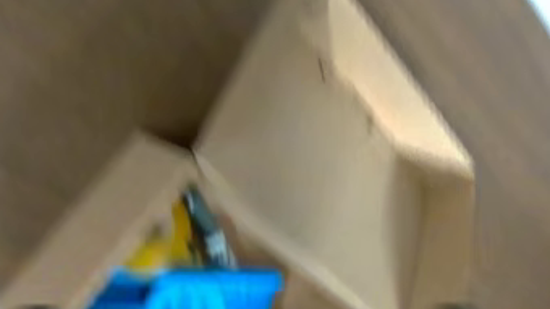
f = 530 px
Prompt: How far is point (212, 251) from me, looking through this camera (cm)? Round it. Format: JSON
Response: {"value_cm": 37}

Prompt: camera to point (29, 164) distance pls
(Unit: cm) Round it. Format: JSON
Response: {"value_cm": 31}

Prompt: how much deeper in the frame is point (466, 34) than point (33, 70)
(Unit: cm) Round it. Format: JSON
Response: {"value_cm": 17}

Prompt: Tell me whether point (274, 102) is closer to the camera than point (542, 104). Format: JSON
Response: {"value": true}

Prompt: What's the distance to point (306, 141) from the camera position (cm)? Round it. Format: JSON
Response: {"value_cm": 32}

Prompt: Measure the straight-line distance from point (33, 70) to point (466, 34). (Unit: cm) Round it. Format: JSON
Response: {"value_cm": 36}

